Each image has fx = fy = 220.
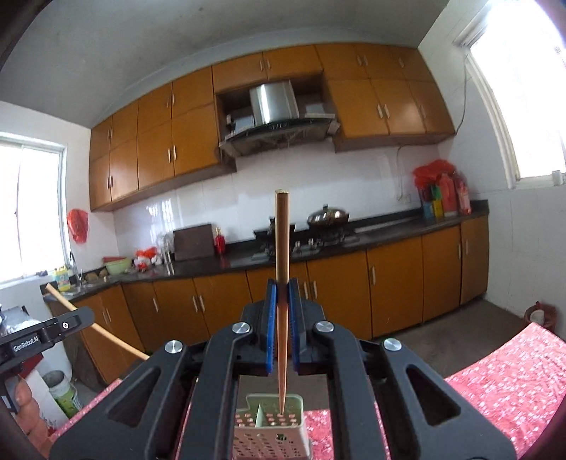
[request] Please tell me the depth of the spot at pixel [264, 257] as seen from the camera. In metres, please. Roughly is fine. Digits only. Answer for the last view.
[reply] 1.4
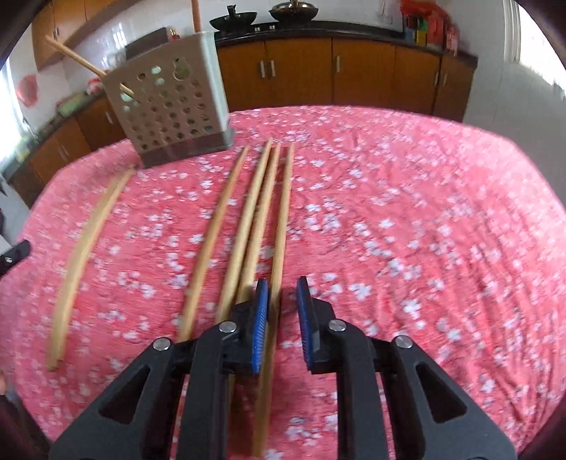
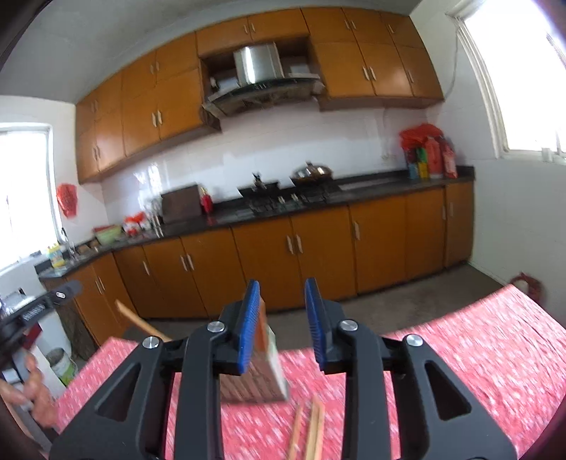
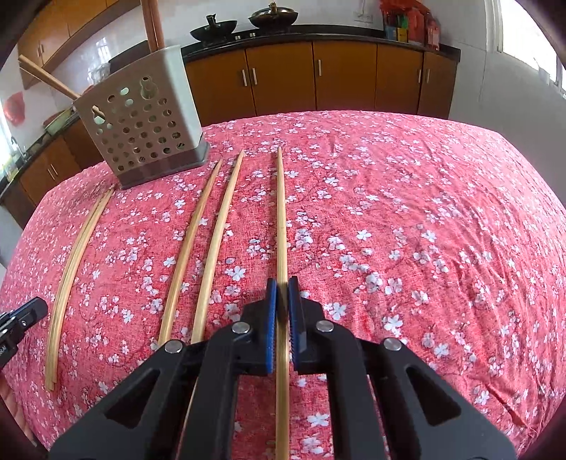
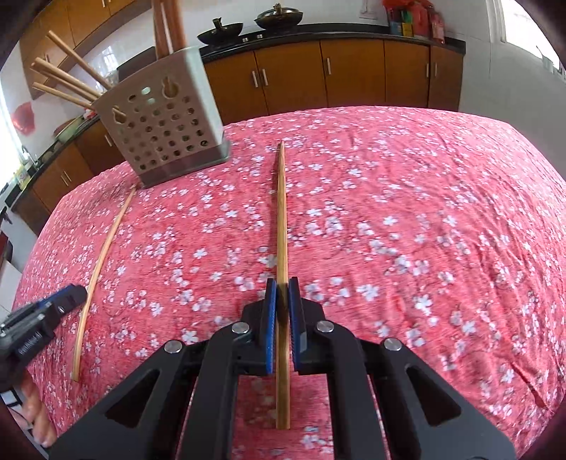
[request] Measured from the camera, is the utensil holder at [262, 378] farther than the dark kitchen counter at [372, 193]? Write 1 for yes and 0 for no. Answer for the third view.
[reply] 0
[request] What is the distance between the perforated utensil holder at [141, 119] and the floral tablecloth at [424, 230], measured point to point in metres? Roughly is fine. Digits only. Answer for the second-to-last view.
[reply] 0.3
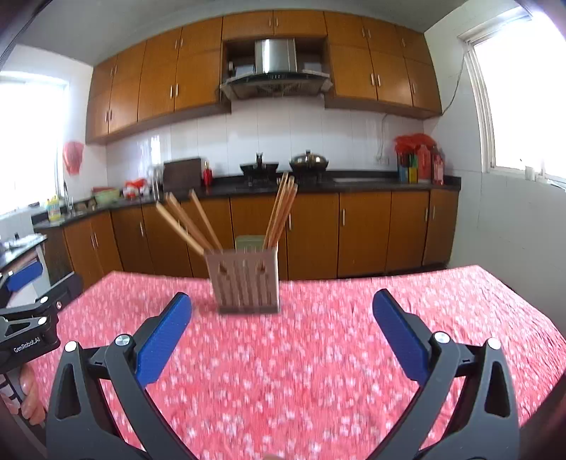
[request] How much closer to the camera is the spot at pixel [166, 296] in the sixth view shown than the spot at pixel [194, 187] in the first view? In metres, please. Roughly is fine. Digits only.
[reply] 1.4
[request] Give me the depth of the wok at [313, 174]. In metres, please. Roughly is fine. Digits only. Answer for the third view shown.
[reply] 1.4
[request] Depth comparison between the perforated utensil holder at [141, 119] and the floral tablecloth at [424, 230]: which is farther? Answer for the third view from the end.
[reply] perforated utensil holder
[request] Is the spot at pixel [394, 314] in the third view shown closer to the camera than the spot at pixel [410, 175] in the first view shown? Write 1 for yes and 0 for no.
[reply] 1
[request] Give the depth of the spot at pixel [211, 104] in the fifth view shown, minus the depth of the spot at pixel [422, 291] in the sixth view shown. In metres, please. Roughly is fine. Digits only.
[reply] -0.2
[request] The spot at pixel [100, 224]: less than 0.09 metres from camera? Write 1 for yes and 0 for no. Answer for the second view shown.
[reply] 0
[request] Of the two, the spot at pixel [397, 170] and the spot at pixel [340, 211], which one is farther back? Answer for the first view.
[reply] spot at pixel [397, 170]
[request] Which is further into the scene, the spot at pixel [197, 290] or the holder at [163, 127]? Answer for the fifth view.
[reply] holder at [163, 127]
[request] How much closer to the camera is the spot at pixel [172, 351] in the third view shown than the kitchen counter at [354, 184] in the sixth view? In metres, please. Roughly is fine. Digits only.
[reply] 1.4
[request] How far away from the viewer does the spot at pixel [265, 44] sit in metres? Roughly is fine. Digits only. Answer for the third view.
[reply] 1.2
